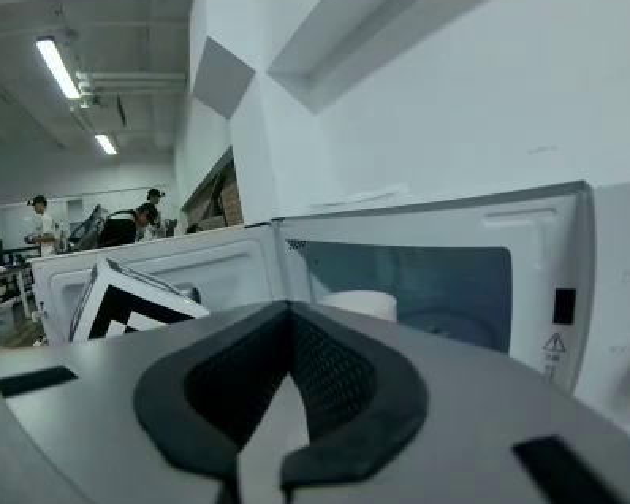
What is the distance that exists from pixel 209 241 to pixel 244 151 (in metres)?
0.657

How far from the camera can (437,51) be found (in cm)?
35.1

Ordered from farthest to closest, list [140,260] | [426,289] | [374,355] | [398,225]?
[426,289]
[140,260]
[398,225]
[374,355]

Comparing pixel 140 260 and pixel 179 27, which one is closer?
pixel 140 260

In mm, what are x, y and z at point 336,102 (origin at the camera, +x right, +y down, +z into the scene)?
(72, -447, 629)

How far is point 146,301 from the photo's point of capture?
116 millimetres

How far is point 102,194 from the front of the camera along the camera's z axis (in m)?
3.939

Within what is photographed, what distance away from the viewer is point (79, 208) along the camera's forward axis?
3.753 meters

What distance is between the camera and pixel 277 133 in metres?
0.659

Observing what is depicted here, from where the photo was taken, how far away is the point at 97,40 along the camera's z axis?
1307 millimetres

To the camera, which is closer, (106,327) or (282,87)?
(106,327)

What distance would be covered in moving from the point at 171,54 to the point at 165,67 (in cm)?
27.6

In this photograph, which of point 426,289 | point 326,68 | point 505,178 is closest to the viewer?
point 505,178

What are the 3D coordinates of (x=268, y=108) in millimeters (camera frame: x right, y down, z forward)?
(-143, -435, 634)

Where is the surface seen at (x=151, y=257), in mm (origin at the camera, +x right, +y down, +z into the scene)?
(-208, 17, 274)

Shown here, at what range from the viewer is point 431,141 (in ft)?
1.478

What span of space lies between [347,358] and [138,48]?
3486 mm

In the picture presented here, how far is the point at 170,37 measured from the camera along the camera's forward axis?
5.361 feet

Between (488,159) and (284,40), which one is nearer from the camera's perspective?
(488,159)

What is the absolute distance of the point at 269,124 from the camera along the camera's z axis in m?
0.643

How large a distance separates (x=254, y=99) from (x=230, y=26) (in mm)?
275

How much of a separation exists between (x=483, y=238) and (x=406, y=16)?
0.567 meters

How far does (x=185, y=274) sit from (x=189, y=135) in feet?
9.160
